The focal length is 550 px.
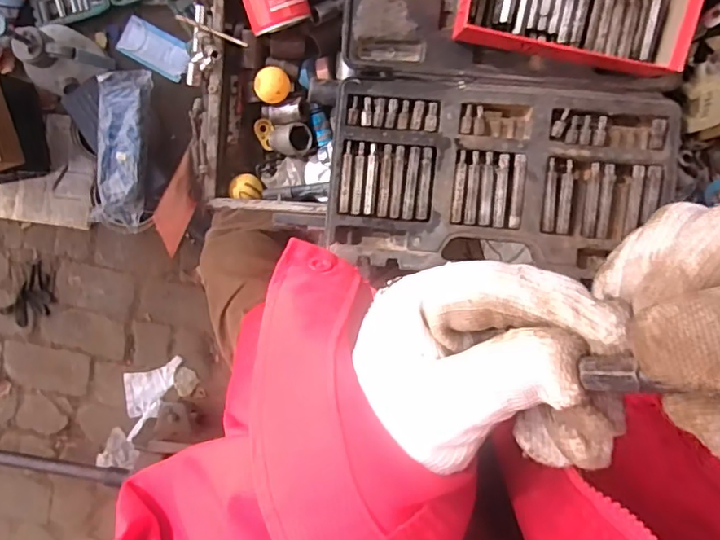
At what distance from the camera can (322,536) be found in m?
0.229

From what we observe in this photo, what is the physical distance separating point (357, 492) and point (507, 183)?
40.8 cm

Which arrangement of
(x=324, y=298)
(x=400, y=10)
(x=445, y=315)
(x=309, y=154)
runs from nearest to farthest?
(x=445, y=315) → (x=324, y=298) → (x=400, y=10) → (x=309, y=154)

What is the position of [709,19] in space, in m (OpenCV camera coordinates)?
(0.343, -0.250, 0.564)

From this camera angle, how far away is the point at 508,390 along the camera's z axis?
0.196 m

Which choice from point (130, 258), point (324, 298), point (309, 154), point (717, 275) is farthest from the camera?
point (130, 258)

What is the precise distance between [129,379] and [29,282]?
13.67 inches

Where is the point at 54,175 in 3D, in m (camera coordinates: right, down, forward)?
(-0.760, -0.234, 1.273)

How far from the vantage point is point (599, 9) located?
53.3cm

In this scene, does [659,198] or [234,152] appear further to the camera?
[234,152]

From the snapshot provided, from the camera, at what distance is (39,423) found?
133.8 centimetres

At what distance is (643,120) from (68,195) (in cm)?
123.5

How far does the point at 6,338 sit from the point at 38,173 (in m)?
0.422

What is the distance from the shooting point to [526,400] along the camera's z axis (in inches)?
7.62

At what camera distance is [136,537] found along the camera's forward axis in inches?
11.66

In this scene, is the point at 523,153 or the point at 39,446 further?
the point at 39,446

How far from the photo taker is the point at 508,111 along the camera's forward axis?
0.570 metres

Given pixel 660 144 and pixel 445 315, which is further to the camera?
pixel 660 144

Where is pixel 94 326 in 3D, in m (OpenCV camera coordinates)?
(-0.662, 0.139, 1.316)

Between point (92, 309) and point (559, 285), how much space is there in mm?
1341

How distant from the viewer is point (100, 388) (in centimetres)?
133.9

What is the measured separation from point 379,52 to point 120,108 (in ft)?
2.318

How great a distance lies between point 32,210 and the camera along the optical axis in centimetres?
128.6
